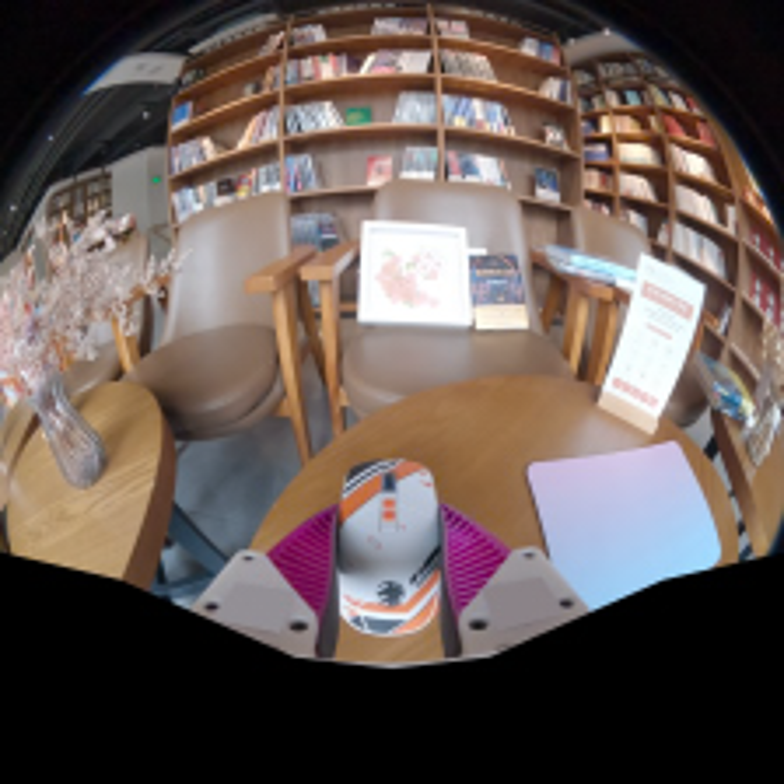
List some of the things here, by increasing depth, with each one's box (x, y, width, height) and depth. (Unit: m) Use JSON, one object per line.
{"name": "brown leather chair", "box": [301, 178, 273, 256], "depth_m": 0.610}
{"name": "brown leather chair", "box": [126, 192, 189, 270], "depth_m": 0.653}
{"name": "dark blue book", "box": [469, 256, 59, 73], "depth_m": 0.745}
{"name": "white framed picture", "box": [357, 220, 115, 106], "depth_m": 0.750}
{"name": "dark blue book", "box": [458, 154, 22, 28], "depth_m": 1.248}

